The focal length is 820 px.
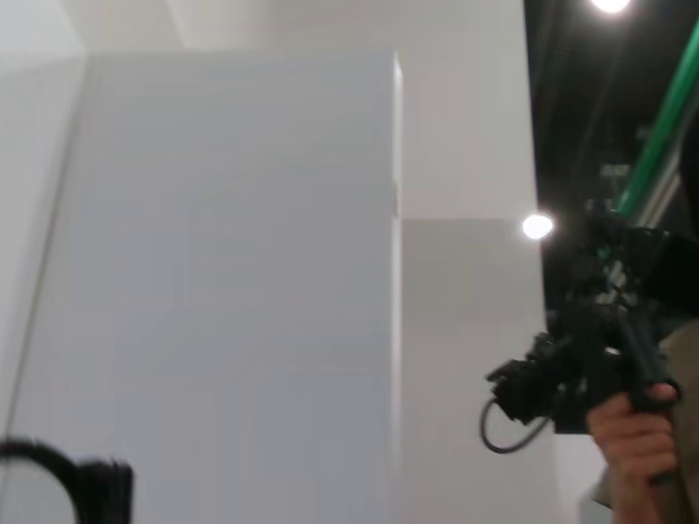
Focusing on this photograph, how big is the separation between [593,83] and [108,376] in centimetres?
376.2

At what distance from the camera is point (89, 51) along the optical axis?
1.101 metres

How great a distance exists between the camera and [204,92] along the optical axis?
1042mm

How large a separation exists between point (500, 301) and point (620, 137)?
2759mm

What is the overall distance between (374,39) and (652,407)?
1944 millimetres

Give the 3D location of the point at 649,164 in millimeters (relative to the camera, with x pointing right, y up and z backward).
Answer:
(1285, 417, -3522)

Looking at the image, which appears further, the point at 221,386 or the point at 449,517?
the point at 449,517

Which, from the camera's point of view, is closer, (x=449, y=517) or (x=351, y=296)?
(x=351, y=296)

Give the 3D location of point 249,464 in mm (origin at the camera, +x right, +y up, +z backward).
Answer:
(-97, -197, -795)

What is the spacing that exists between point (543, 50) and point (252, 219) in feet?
11.152

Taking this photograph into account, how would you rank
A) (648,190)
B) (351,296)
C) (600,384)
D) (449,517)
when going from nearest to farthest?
(600,384) < (351,296) < (449,517) < (648,190)

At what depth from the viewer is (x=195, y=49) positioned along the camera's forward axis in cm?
171.9

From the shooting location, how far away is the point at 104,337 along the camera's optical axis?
875mm

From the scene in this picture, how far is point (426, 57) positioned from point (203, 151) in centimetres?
158.7

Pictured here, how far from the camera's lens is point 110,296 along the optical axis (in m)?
0.900

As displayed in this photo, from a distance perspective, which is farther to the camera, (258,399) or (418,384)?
(418,384)

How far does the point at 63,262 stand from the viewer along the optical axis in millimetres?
926

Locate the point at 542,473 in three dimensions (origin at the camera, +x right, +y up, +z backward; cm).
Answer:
(43.3, -47.7, -182.7)

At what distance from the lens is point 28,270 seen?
2.943 ft

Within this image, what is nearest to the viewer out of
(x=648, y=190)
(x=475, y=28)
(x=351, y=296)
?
(x=351, y=296)

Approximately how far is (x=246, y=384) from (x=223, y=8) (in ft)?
4.517

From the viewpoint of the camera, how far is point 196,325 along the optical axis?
2.870 ft

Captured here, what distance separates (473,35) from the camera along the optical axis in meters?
2.486
